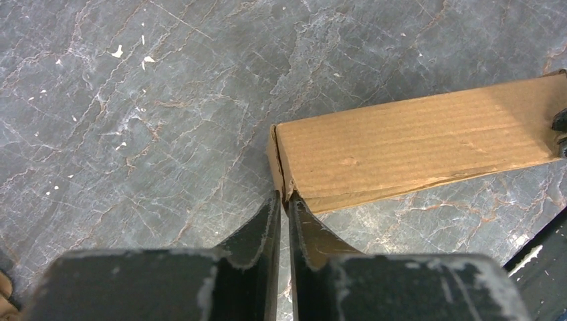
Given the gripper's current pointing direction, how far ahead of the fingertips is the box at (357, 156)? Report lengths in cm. Approx. 1.3 centimetres.
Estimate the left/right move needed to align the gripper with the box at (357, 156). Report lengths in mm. 37 millimetres right.
